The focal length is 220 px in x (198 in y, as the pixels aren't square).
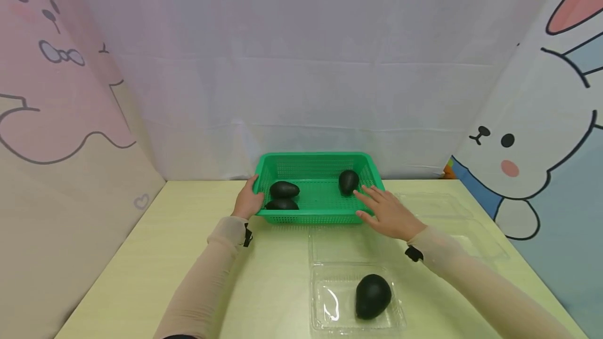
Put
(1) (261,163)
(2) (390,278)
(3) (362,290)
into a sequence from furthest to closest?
(1) (261,163)
(2) (390,278)
(3) (362,290)

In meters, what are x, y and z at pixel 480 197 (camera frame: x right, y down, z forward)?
(0.522, 0.092, 0.661)

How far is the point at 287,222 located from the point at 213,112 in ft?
1.264

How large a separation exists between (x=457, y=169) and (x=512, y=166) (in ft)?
0.590

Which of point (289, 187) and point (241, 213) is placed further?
point (289, 187)

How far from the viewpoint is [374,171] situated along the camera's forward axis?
2.082 ft

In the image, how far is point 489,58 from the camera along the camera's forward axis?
1.752 ft

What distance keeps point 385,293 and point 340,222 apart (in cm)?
21.3

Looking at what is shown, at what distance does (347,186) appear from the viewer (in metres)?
0.684

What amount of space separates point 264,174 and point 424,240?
441 mm

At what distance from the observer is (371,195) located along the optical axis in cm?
50.6

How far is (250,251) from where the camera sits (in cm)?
55.1

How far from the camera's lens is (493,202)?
2.018 ft

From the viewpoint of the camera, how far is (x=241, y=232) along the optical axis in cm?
46.1

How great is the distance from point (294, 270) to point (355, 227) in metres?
0.209

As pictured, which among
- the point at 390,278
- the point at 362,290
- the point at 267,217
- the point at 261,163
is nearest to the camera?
the point at 362,290

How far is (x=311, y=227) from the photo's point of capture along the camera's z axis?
1.987 feet

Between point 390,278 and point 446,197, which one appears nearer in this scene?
point 390,278

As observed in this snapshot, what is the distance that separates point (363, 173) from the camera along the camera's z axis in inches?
27.12

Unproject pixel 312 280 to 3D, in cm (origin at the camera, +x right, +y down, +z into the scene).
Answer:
(2.1, 27.5, 49.9)

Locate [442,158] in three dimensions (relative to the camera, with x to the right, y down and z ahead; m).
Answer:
(0.462, -0.041, 0.746)

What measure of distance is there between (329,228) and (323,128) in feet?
1.040

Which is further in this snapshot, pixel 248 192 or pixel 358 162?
pixel 358 162
